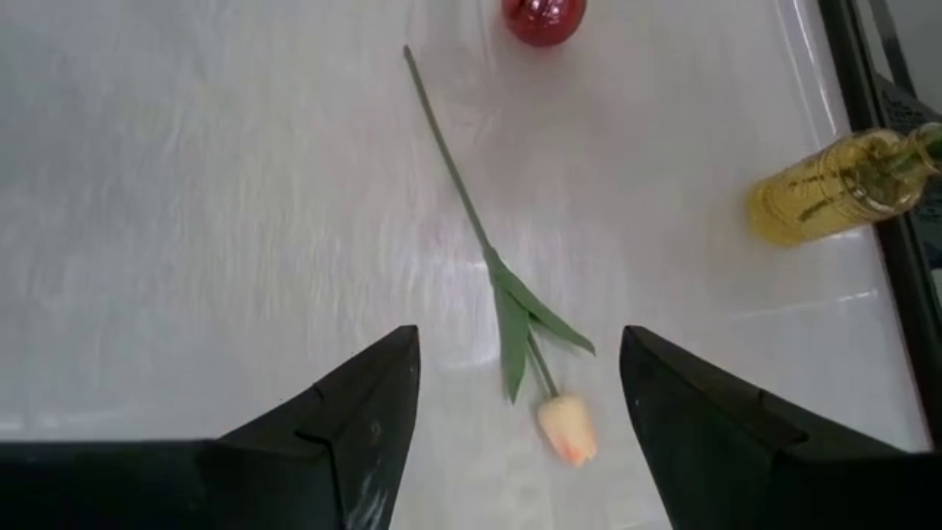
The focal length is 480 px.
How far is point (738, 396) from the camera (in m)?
0.07
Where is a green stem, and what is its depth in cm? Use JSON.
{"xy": [535, 348], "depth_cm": 35.6}
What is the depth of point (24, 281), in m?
0.30
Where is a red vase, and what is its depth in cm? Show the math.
Pixel: (535, 24)
Opposite edges: (507, 23), (579, 23)
Apparent size = 579 - 507 = 72 px
Actual size ≈ 5.8 cm
Distance = focal length · actual size / apparent size = 480 · 5.8 / 72 = 38.7 cm
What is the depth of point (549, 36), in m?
0.38
